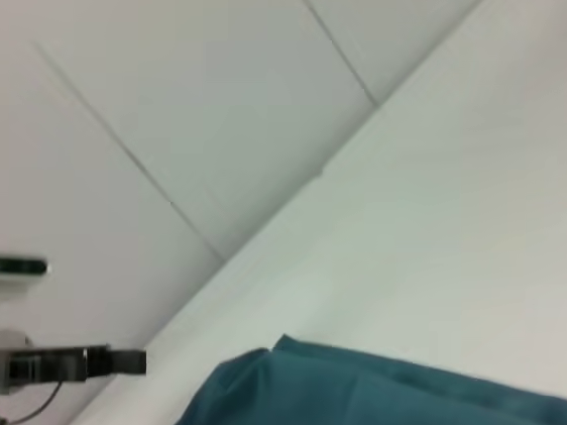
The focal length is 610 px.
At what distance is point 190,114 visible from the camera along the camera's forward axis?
3.320ft

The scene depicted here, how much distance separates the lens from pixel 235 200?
105.7 centimetres

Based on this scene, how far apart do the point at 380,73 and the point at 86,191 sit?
56.5cm

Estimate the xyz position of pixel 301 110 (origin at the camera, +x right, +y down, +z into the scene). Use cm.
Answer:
(3.1, -18.0, 108.4)

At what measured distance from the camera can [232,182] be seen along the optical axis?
41.37 inches

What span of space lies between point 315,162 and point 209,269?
0.270 metres

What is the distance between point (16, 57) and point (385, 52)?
627mm

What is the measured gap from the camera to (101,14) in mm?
944

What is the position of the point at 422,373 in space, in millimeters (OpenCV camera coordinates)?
(102, 118, 452)

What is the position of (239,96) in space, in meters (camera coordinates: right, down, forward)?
(-0.075, -0.197, 1.040)

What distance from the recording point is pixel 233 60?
102.9cm

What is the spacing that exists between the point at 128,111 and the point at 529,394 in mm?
767

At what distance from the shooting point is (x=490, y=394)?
39.4cm

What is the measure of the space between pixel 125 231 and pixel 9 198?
179 mm

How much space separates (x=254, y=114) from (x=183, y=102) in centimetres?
12.5

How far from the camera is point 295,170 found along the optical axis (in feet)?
3.584

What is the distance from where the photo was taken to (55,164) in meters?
0.941

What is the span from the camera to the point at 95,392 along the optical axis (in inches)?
38.09
